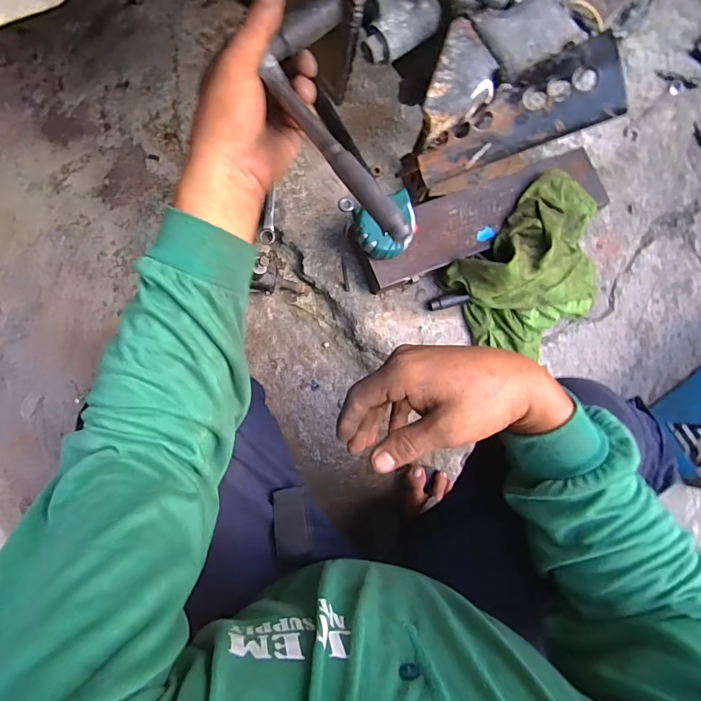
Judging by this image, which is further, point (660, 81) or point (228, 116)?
point (660, 81)

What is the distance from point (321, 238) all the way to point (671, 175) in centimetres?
70.5

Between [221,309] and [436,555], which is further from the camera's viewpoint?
[436,555]

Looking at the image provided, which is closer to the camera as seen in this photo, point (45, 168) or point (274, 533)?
point (274, 533)

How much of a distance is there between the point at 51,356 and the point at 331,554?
0.561 metres

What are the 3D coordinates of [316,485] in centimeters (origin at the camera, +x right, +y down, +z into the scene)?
(-5.9, 21.8, 72.8)

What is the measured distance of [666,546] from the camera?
329 millimetres

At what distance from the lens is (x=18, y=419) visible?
68.3 cm

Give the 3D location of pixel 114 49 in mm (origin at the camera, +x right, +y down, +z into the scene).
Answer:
(-432, -549, 749)

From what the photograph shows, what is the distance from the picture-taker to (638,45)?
0.897 metres

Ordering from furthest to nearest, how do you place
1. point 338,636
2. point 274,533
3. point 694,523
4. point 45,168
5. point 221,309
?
point 694,523
point 45,168
point 274,533
point 221,309
point 338,636

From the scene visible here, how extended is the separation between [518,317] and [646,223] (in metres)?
0.360

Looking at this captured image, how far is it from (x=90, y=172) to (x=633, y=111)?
104.1 cm

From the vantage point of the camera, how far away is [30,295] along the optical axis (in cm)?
70.2

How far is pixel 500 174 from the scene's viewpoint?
2.408 feet

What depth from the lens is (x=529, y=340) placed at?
0.750 metres

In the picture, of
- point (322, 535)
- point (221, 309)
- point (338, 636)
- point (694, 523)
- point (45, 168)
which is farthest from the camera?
point (694, 523)

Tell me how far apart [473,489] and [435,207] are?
0.453 m

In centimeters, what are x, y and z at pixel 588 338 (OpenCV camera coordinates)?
(43.1, -2.6, 83.6)

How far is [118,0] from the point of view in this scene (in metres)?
0.756

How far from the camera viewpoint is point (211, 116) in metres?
0.278

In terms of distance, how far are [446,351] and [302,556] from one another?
0.863ft

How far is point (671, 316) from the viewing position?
0.877 m
